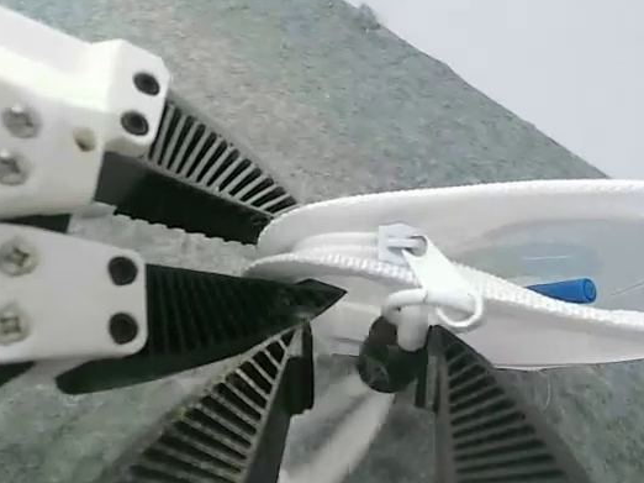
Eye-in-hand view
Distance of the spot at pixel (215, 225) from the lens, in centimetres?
17.0
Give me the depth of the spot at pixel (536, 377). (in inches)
11.9
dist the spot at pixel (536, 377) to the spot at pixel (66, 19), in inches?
17.1
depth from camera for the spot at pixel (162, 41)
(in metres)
0.461
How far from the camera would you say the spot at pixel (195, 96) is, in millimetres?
421
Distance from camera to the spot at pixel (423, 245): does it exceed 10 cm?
yes
